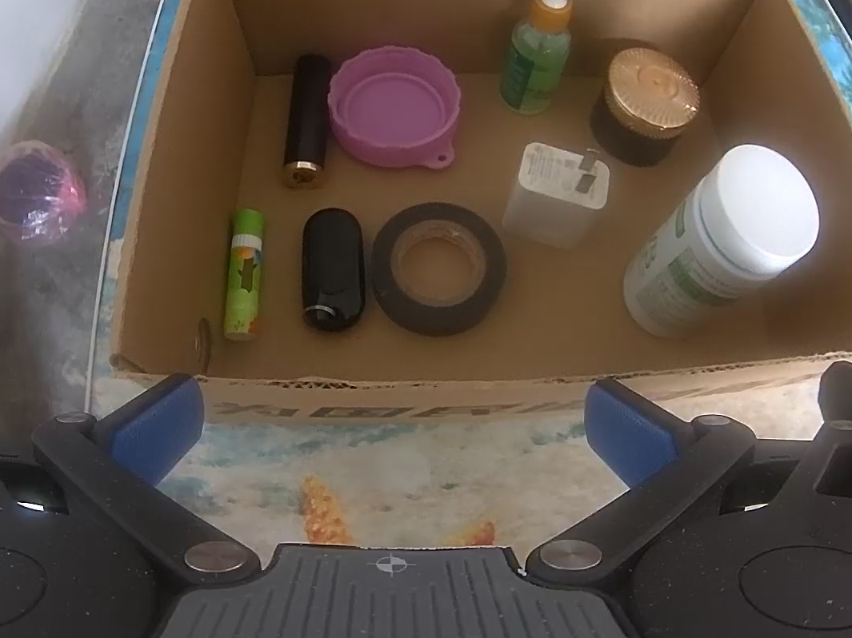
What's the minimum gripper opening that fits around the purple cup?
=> I'd say 67 mm.
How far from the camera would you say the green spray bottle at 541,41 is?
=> About 282 mm from the camera.
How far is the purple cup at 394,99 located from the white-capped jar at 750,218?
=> Roughly 193 mm in a straight line.
